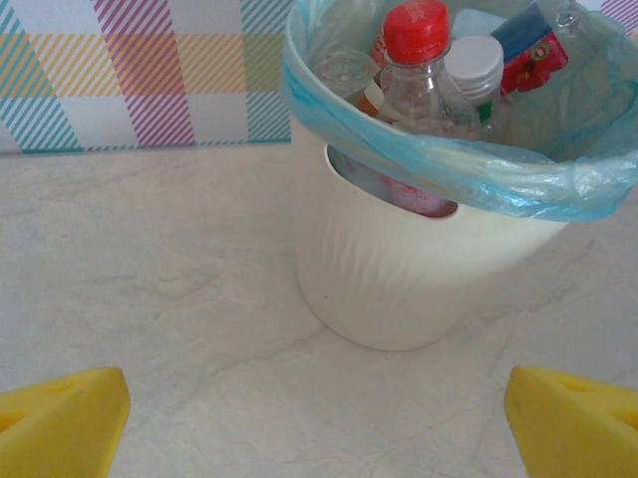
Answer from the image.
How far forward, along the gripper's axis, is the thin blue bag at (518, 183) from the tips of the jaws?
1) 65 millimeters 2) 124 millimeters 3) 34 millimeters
2
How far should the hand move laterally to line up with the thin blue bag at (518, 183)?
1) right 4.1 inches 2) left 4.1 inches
1
